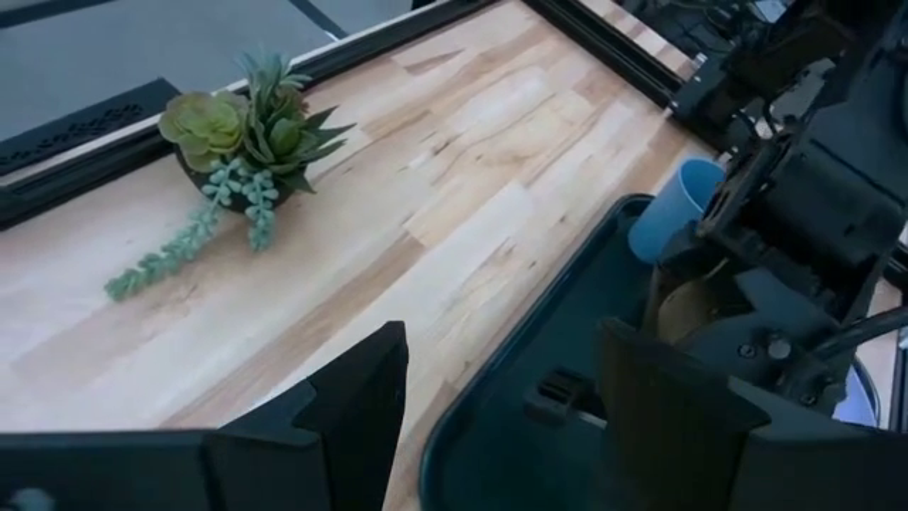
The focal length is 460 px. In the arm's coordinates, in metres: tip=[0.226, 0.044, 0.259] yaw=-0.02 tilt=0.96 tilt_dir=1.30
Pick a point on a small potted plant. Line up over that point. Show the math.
Small potted plant: at (250, 141)
Spot straight below the gripper: (348, 481)
Offset right in the picture ≈ -0.112 m
Offset up in the picture ≈ 0.219 m
Picture right, in the arm's axes = (cos(yaw), sin(yaw)) = (cos(-0.02), sin(-0.02)) = (1.000, -0.020)
Picture up, in the arm's axes = (-sin(yaw), cos(yaw)) = (0.020, 1.000)
Move = offset right × picture right + offset up × picture up = -0.112 × (1.000, -0.020) + 0.219 × (0.020, 1.000) = (-0.108, 0.221) m
New position = tip + move = (0.226, 0.044) + (-0.108, 0.221) = (0.118, 0.265) m
Distance to move = √((-0.108)² + 0.221²) = 0.246 m
Lined up before moving (within 0.02 m)? 0.246 ≥ 0.02, so no
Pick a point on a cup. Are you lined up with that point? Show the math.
Cup: at (678, 205)
Spot straight below the gripper: (348, 481)
Offset right in the picture ≈ 0.273 m
Offset up in the picture ≈ 0.244 m
Picture right, in the arm's axes = (cos(yaw), sin(yaw)) = (cos(-0.02), sin(-0.02)) = (1.000, -0.020)
Picture up, in the arm's axes = (-sin(yaw), cos(yaw)) = (0.020, 1.000)
Move = offset right × picture right + offset up × picture up = 0.273 × (1.000, -0.020) + 0.244 × (0.020, 1.000) = (0.278, 0.239) m
New position = tip + move = (0.226, 0.044) + (0.278, 0.239) = (0.504, 0.283) m
Distance to move = √(0.278² + 0.239²) = 0.367 m
Lined up (within 0.02 m)? 0.367 ≥ 0.02, so no
